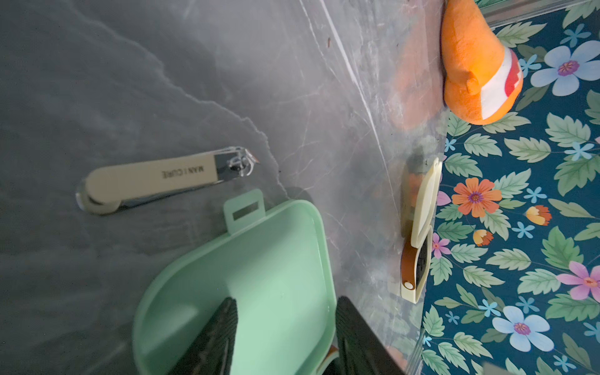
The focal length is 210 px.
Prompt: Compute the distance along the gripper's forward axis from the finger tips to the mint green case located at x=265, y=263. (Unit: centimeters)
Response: 2.4 cm

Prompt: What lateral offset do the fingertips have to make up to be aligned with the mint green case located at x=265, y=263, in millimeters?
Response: left by 13 mm

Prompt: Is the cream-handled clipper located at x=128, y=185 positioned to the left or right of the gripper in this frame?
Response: left

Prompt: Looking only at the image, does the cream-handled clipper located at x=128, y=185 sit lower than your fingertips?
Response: no

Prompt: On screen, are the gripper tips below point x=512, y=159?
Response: yes

